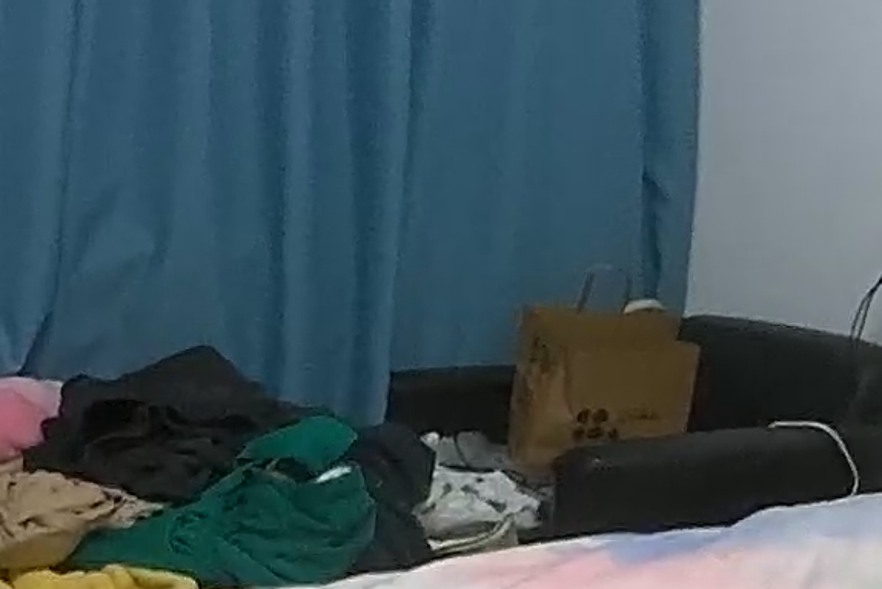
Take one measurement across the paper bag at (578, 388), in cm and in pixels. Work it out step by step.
Real size ~ 31.7 cm
Endpoints: (511, 389), (693, 387)
Size in pixels = sqrt((693 - 511)**2 + (389 - 387)**2) = 182 px
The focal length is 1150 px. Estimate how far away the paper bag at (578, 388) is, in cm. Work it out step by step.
Distance = focal length * real size / size in pixels = 1150 * 31.7 / 182 = 200.3 cm
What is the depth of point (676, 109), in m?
2.116
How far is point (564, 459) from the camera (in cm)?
140.4
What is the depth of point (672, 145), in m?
2.132
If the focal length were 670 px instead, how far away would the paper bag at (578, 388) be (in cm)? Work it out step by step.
Distance = focal length * real size / size in pixels = 670 * 31.7 / 182 = 116.7 cm
